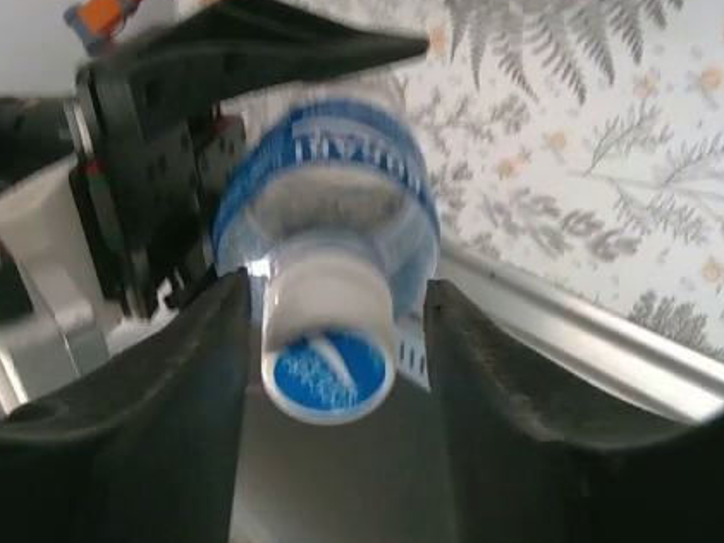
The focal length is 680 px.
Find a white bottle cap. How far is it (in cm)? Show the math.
Location: (331, 335)
Endpoints: (329, 250), (329, 423)
Size in pixels = 423 - 250 = 173 px
True size ≈ 3.8 cm
Depth = focal length · true size / size in pixels = 680 · 3.8 / 173 = 14.9 cm
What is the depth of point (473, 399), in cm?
9.4
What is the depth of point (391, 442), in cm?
57.4
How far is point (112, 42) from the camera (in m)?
0.730
